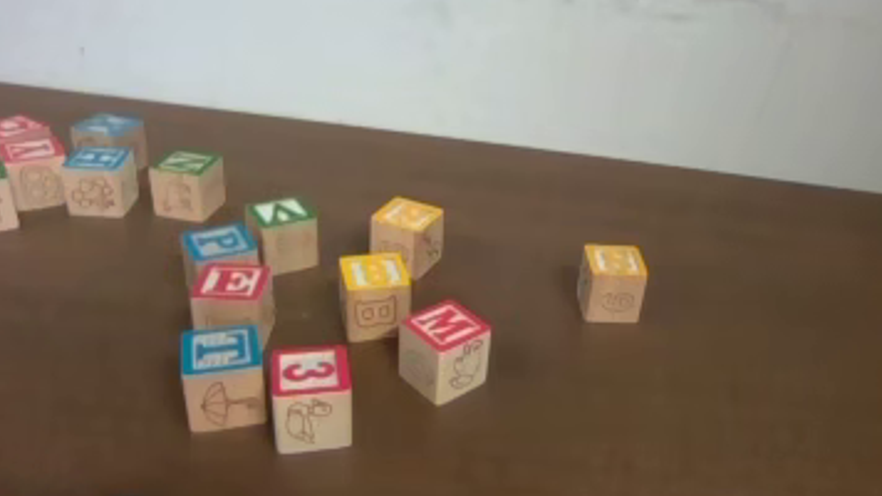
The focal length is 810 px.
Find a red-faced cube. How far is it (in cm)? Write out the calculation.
Pixel: (308, 370)
Opposite edges: (308, 347), (315, 449)
Size in pixels = √((315 - 308)² + (449 - 347)²) = 102 px
Actual size ≈ 4.1 cm
Depth = focal length · actual size / size in pixels = 810 · 4.1 / 102 = 32.6 cm
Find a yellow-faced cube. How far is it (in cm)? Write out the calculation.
Pixel: (613, 283)
Opposite edges: (610, 320), (615, 245)
Size in pixels = √((615 - 610)² + (320 - 245)²) = 75 px
Actual size ≈ 4.0 cm
Depth = focal length · actual size / size in pixels = 810 · 4.0 / 75 = 43.2 cm
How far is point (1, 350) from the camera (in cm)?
35.6
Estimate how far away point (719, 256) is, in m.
0.516
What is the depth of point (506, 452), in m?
0.343
